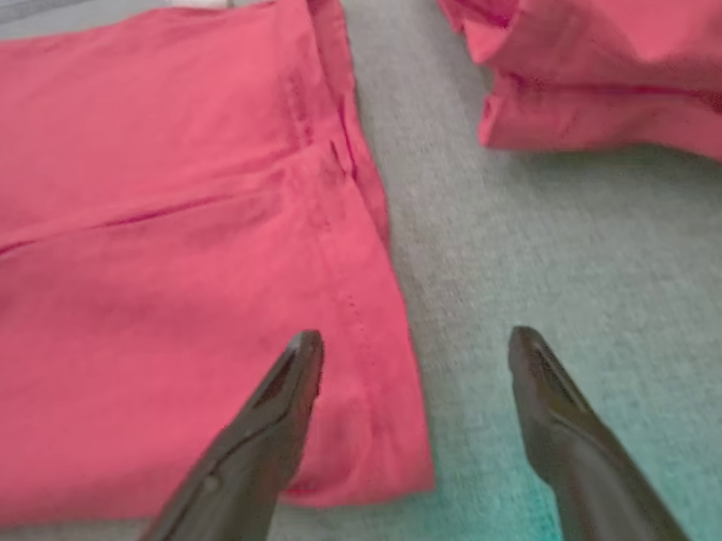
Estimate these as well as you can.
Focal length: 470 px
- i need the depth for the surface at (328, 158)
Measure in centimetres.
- 14.7 cm
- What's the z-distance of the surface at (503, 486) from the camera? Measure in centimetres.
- 9.7 cm
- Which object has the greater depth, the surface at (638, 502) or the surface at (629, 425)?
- The surface at (629, 425)
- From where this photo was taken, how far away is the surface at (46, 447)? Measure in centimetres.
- 11.4 cm
